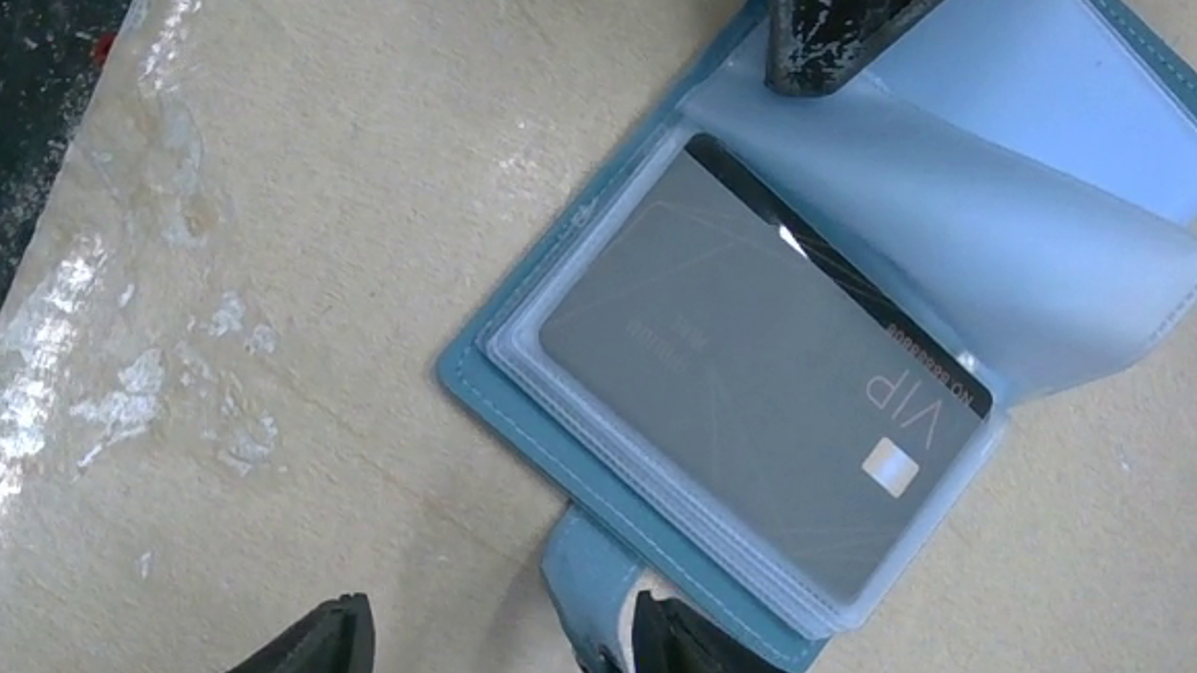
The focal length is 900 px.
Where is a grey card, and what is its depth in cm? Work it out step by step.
Position in the image: (721, 331)
Edge pixels: (616, 238), (924, 500)
Size in pixels = sqrt((924 - 616)^2 + (500 - 238)^2) = 404 px
Real size ≈ 8.4 cm
Depth = focal length * real size / size in pixels = 900 * 8.4 / 404 = 18.7 cm
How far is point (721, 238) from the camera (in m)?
0.18
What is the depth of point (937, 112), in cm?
17.4
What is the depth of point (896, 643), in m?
0.20
